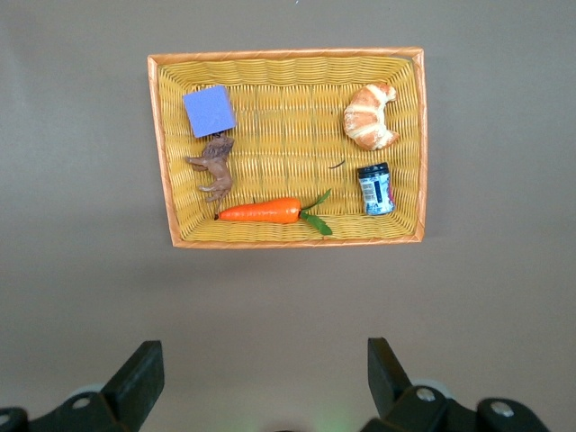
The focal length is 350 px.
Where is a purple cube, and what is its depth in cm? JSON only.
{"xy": [209, 107], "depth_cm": 48.7}
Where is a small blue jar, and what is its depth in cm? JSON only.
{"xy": [374, 175], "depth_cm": 53.7}
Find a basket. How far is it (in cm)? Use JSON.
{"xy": [291, 94], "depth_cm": 55.2}
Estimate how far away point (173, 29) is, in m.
0.54
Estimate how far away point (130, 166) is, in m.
0.57
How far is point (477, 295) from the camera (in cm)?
61.1
